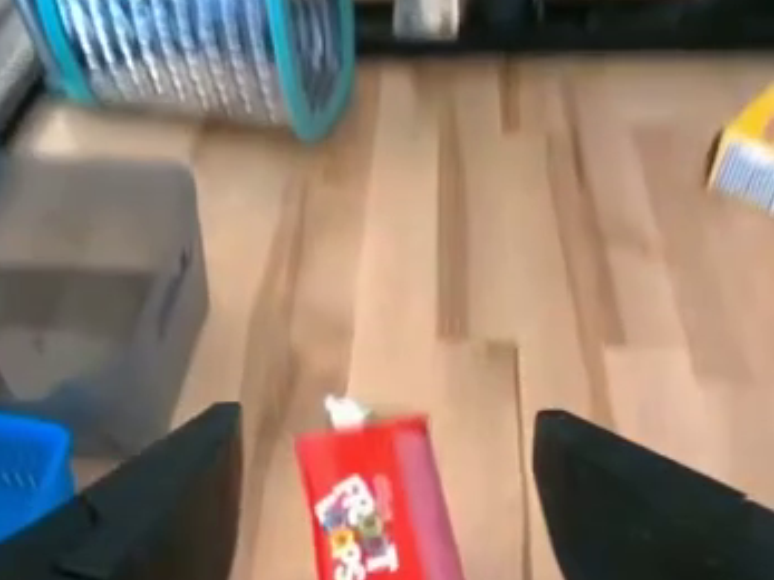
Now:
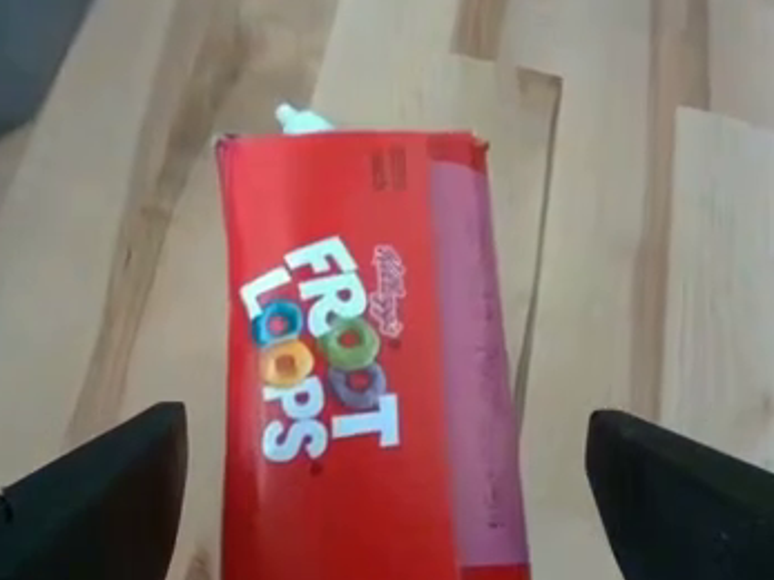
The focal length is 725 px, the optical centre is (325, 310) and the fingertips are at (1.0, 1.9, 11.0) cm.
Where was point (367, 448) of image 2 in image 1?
[384, 573]
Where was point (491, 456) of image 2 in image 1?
[445, 569]
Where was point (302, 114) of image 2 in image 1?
[341, 403]
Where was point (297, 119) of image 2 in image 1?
[338, 407]
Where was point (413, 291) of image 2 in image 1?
[396, 496]
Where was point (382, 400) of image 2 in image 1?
[387, 549]
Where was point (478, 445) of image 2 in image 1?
[438, 564]
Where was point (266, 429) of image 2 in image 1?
[336, 571]
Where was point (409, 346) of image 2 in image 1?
[397, 522]
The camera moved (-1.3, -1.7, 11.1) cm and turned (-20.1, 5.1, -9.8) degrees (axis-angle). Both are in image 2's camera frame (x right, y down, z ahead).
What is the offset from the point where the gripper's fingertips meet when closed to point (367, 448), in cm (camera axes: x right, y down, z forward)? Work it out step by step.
Same point in image 1: (384, 573)
Lens distortion: small
Without the rotation = (384, 573) rotated by (20.1, -5.1, 9.8) degrees = (296, 309)
Disparity in y = 309 - 448 = -139 px
Pixels from centre = 309 - 310 = -1 px
Depth = (focal length * move down - pixels from centre * move ahead) / disparity = (725 * (-1.7) - (-1) * 11.1) / (-139) = (-1232.5 - (-11.1)) / (-139) = -1221.4 / (-139) = 8.8 cm
Right of the camera = (x - centre x) * depth / focal length = (367 - 325) * 8.8 / 725 = 0.5 cm
Down from the camera = (y - centre y) * depth / focal length = (448 - 310) * 8.8 / 725 = 1.7 cm
From the fingertips = (right, down, depth) - fingertips = (0.5, 1.7, 8.8) - (1.0, 1.9, 11.0) = (-0.5, -0.2, -2.2) cm
Between the fingers? yes
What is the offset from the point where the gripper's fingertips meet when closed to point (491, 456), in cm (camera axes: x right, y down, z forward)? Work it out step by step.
Same point in image 1: (445, 569)
Lens distortion: small
Without the rotation = (445, 569) rotated by (20.1, -5.1, 9.8) degrees = (352, 314)
Disparity in y = 314 - 456 = -142 px
Pixels from centre = 314 - 310 = 4 px
Depth = (focal length * move down - pixels from centre * move ahead) / disparity = (725 * (-1.7) - 4 * 11.1) / (-142) = (-1232.5 - 44.4) / (-142) = -1276.9 / (-142) = 9.0 cm
Right of the camera = (x - centre x) * depth / focal length = (491 - 325) * 9.0 / 725 = 2.1 cm
Down from the camera = (y - centre y) * depth / focal length = (456 - 310) * 9.0 / 725 = 1.8 cm
From the fingertips = (right, down, depth) - fingertips = (2.1, 1.8, 9.0) - (1.0, 1.9, 11.0) = (1.1, -0.1, -2.0) cm
Between the fingers? yes
